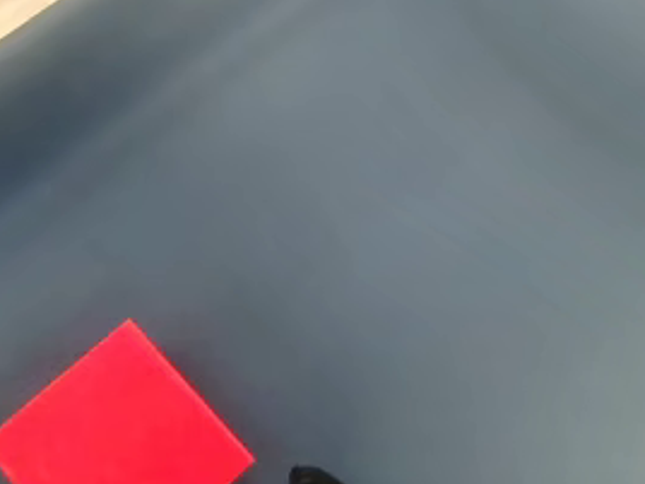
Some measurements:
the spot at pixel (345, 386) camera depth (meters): 0.14
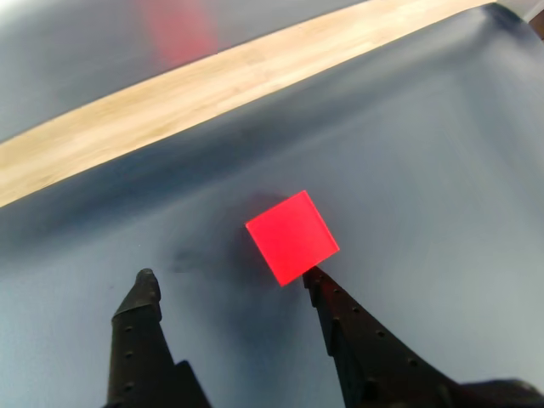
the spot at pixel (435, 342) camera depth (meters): 0.13
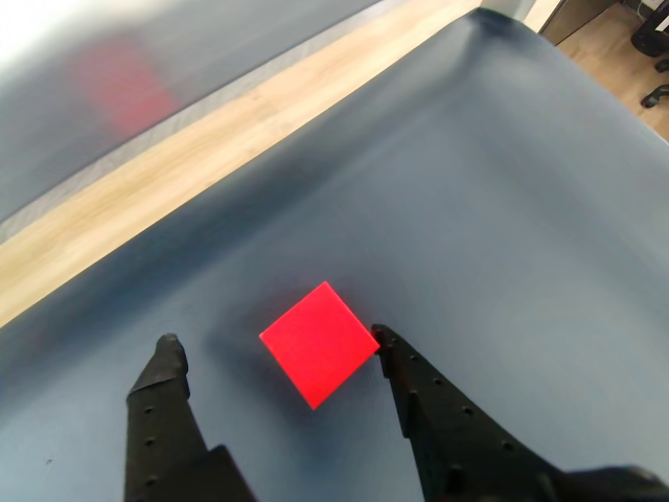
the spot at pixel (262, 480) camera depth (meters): 0.12
